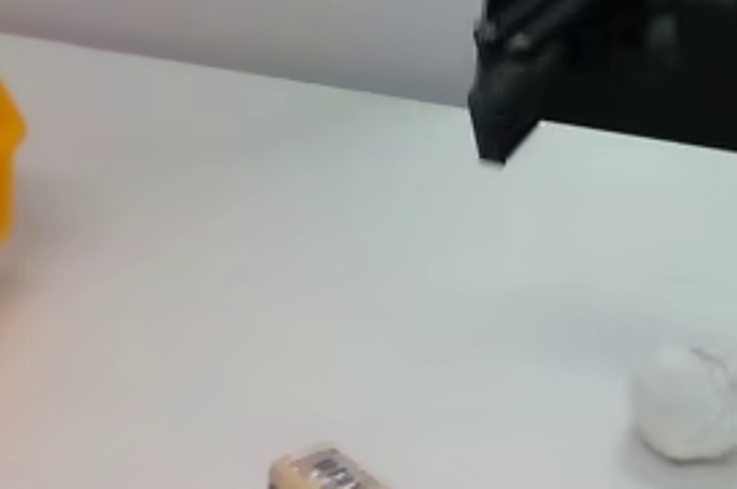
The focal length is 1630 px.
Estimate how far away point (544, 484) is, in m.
0.498
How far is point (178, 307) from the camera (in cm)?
57.4
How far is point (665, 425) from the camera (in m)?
0.516
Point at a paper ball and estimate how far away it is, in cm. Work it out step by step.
Pixel: (692, 404)
Edges: (692, 347), (692, 463)
Apparent size = 463 - 347 = 116 px
True size: about 3.6 cm
Depth = focal length * true size / apparent size = 1630 * 3.6 / 116 = 50.6 cm
